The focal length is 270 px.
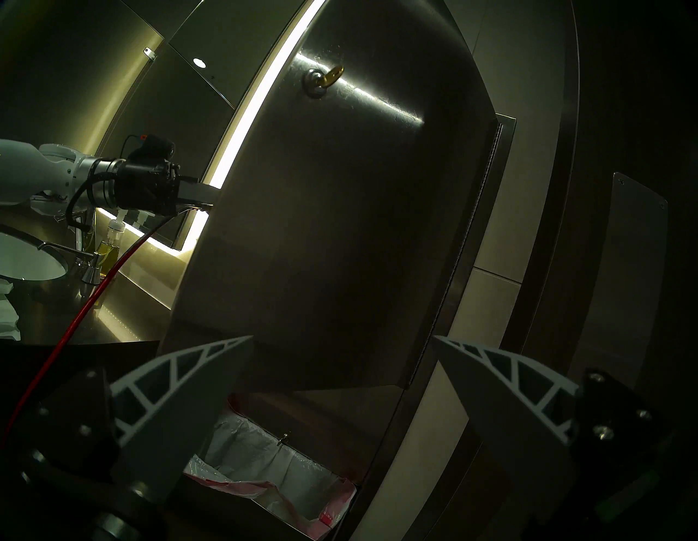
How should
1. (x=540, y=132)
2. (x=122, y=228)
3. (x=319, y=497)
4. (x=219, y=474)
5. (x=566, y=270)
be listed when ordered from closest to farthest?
(x=566, y=270)
(x=540, y=132)
(x=319, y=497)
(x=219, y=474)
(x=122, y=228)

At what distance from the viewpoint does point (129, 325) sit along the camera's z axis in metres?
0.530

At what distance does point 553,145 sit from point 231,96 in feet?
2.346

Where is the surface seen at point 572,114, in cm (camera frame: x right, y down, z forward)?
(23.7, -16.0, 22.2)

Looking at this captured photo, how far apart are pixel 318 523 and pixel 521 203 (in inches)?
28.58

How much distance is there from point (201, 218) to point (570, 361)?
27.53 inches

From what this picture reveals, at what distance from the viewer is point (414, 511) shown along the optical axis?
1.307 feet

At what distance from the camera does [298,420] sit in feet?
1.820

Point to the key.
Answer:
[332, 74]

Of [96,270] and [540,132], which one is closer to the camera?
[540,132]

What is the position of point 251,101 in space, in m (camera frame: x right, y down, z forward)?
(-0.231, -0.417, 0.614)

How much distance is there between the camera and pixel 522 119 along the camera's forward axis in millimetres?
454

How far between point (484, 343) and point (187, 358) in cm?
45.2

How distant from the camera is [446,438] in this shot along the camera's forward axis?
408 mm

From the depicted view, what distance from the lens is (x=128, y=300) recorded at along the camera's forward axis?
1.984 feet

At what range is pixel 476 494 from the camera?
204mm

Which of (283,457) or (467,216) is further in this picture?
(283,457)

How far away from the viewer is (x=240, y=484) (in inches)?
19.97
